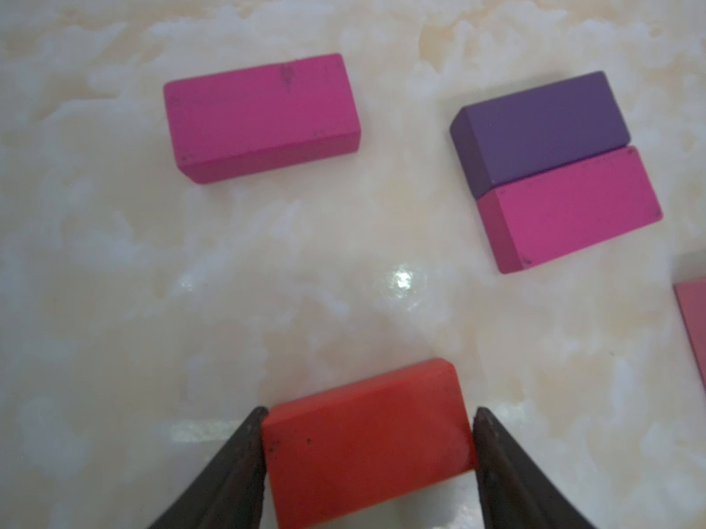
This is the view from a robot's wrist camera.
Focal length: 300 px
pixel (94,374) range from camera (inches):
4.0
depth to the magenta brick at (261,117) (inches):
3.9
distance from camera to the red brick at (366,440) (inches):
3.4
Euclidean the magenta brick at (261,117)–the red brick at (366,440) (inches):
3.9
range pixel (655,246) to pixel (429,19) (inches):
5.1
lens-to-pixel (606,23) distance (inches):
4.9
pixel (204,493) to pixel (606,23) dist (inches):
8.5
